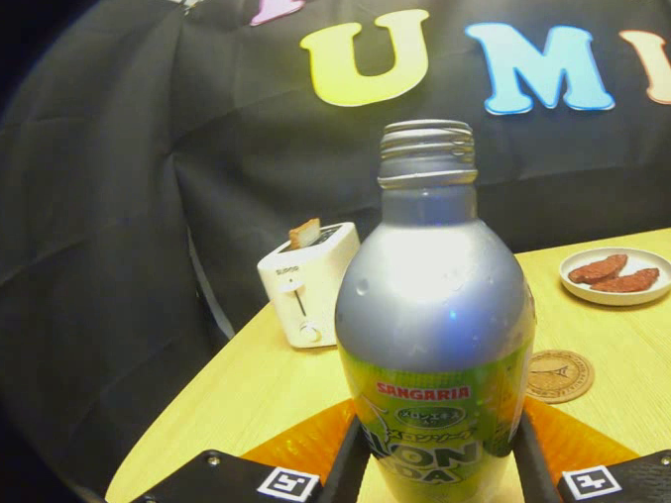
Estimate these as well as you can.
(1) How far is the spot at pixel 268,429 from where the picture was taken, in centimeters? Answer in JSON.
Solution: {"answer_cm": 31.9}
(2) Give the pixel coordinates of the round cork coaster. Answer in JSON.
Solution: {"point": [560, 376]}
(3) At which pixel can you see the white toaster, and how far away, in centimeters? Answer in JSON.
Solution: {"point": [308, 294], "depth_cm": 43.2}
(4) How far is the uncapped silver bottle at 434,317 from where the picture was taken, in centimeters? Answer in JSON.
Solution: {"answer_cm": 7.4}
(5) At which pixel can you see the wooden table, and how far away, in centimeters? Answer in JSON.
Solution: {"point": [670, 366], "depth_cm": 17.5}
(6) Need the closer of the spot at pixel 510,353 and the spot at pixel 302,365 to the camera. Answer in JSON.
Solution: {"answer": "spot at pixel 510,353"}
